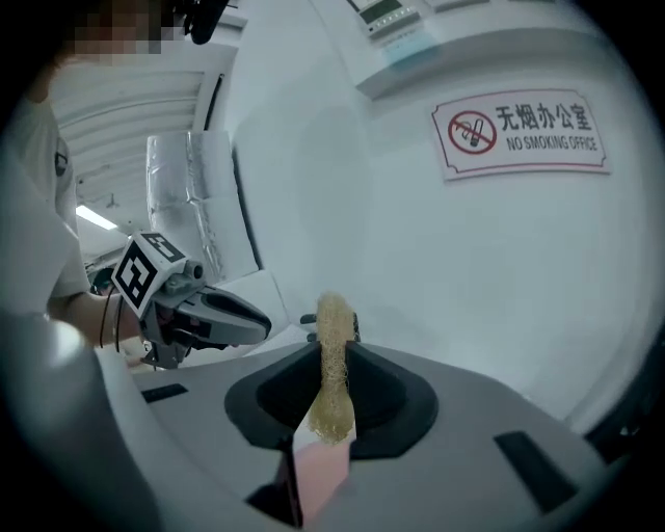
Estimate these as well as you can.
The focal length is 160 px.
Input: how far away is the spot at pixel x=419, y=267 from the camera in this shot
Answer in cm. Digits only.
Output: 23.4
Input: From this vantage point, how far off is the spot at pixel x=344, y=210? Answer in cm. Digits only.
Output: 30.4
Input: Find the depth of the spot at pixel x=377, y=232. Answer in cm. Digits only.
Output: 27.0
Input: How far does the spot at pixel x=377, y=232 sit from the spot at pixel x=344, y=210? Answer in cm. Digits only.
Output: 8.3
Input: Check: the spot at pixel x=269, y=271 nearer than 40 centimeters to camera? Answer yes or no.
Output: no
